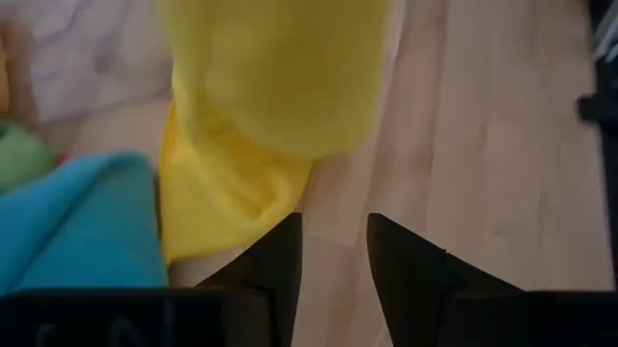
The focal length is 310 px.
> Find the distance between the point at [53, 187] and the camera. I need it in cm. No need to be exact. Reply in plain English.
Looking through the camera, the point at [53, 187] is about 18 cm away.
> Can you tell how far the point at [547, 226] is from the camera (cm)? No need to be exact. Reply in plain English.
Looking through the camera, the point at [547, 226] is about 25 cm away.
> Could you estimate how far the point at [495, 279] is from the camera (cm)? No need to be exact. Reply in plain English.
Measured from the camera, the point at [495, 279] is 6 cm away.
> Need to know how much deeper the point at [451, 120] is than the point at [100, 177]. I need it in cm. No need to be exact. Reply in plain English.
Along the optical axis, the point at [451, 120] is offset behind the point at [100, 177] by 9 cm.
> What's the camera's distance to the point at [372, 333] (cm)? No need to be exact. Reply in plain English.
The distance from the camera to the point at [372, 333] is 22 cm.
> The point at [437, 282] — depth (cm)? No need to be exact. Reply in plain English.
The point at [437, 282] is at a depth of 6 cm.
